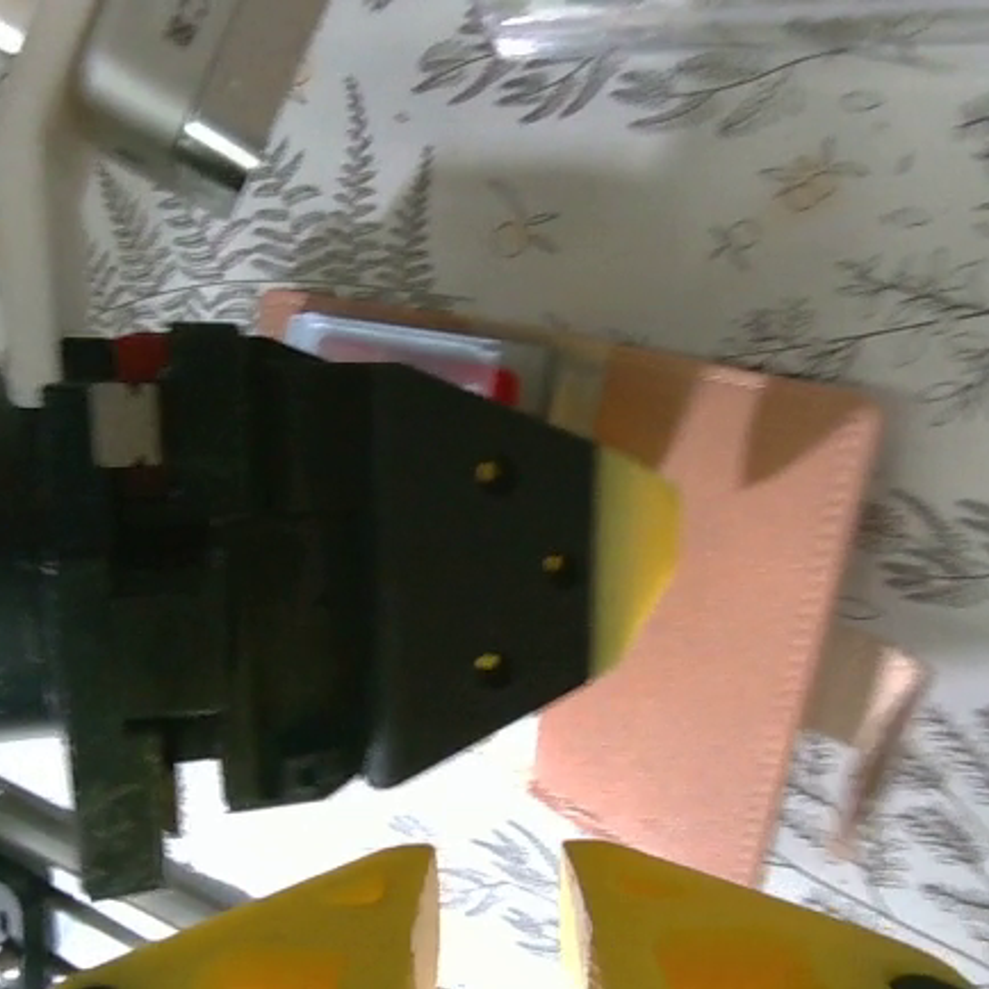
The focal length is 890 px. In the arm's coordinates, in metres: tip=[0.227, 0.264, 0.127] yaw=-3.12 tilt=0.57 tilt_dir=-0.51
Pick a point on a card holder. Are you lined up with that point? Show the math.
Card holder: pixel (734, 593)
Spot straight below the gripper: (719, 663)
Offset right in the picture ≈ 0.003 m
Offset up in the picture ≈ 0.014 m
Picture right, in the arm's axes = (cos(yaw), sin(yaw)) = (cos(-3.12), sin(-3.12)) = (-1.000, -0.022)
Picture up, in the arm's axes = (-sin(yaw), cos(yaw)) = (0.022, -1.000)
Move = offset right × picture right + offset up × picture up = 0.003 × (-1.000, -0.022) + 0.014 × (0.022, -1.000) = (-0.003, -0.014) m
Target = tip + move = (0.227, 0.264) + (-0.003, -0.014) = (0.224, 0.250) m
Length of the move = √((-0.003)² + (-0.014)²) = 0.014 m
Lined up (within 0.02 m)? 0.014 < 0.02, so yes
